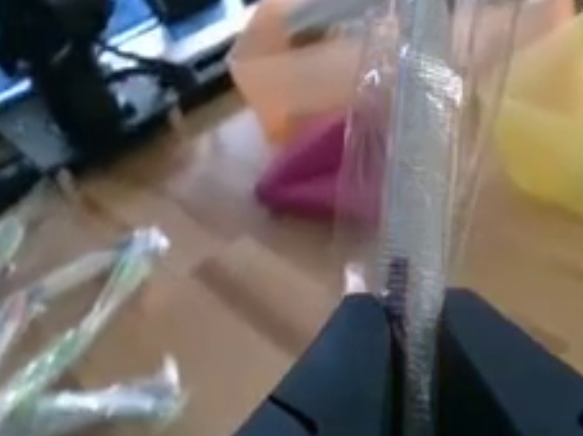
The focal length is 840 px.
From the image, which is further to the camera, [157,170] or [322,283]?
[157,170]

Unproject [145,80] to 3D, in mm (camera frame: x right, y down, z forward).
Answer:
(-130, -124, 747)

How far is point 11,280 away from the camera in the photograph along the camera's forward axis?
577 millimetres

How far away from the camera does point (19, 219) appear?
61.6 cm

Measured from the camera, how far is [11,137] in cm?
75.3

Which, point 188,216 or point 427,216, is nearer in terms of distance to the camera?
point 427,216

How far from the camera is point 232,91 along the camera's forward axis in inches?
29.59

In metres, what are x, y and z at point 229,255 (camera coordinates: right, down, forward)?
(-0.037, 0.023, 0.521)

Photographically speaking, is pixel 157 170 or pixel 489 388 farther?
pixel 157 170

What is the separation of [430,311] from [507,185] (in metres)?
0.404

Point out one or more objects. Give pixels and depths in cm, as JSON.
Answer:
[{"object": "wrapper", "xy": [435, 78], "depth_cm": 12.1}]

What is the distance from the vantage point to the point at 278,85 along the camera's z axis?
2.009ft

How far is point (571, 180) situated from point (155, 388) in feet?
0.784

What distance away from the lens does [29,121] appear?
76.8 cm

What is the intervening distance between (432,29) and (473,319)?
51 mm

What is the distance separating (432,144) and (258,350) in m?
0.331

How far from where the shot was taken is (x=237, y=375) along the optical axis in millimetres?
424

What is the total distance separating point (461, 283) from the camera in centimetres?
43.7
